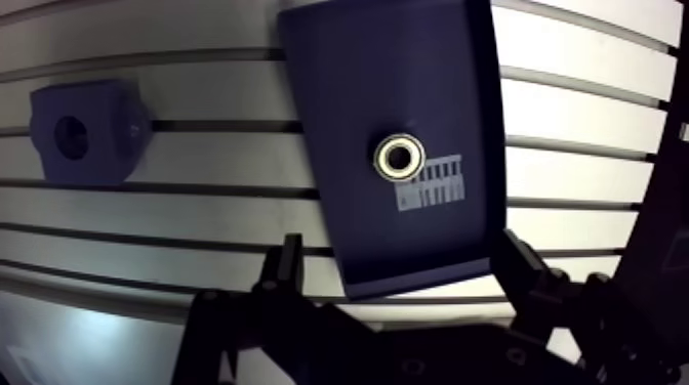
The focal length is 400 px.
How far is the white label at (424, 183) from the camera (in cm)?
29.4
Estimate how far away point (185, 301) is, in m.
0.336
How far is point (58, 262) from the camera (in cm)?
32.1
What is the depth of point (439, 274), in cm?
28.3
